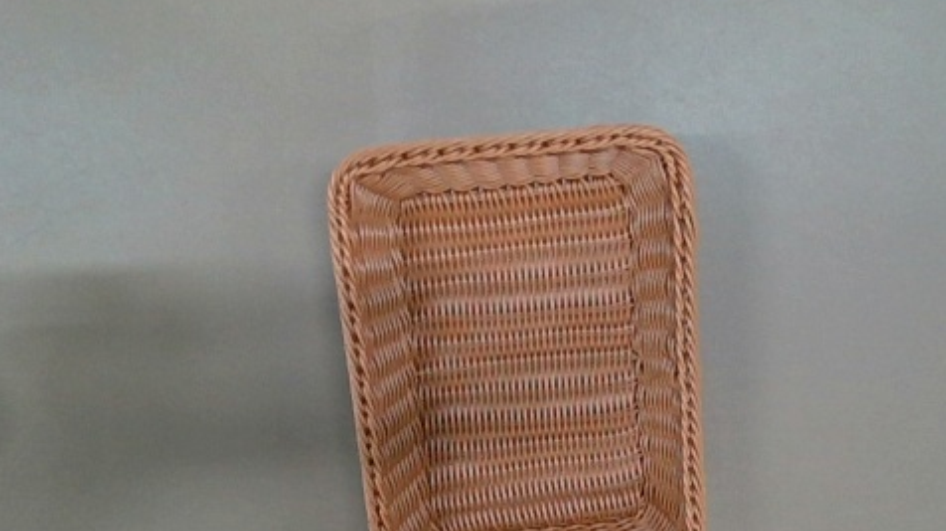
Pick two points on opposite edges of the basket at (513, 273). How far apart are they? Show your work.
Real size ≈ 23.9 cm
Edge pixels: (353, 383), (695, 355)
Size in the image = √((695 - 353)² + (383 - 355)²) = 343 px
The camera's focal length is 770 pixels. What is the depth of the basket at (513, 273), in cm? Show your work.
Distance from the camera = focal length · real size / size in the image = 770 · 23.9 / 343 = 53.7 cm
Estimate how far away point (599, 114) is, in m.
0.561
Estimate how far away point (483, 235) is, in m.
0.571
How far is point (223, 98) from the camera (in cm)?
55.8
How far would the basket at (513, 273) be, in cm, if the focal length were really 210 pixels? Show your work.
Distance from the camera = focal length · real size / size in the image = 210 · 23.9 / 343 = 14.6 cm
